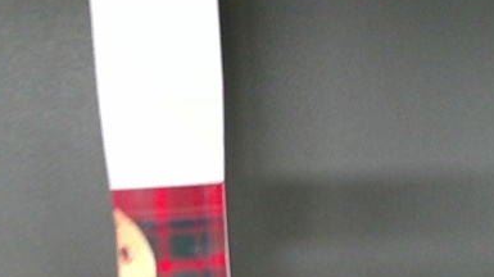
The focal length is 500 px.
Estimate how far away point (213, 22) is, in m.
0.156
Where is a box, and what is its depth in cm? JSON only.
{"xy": [159, 118], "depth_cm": 15.9}
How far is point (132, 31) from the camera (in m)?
0.155
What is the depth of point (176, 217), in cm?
16.2
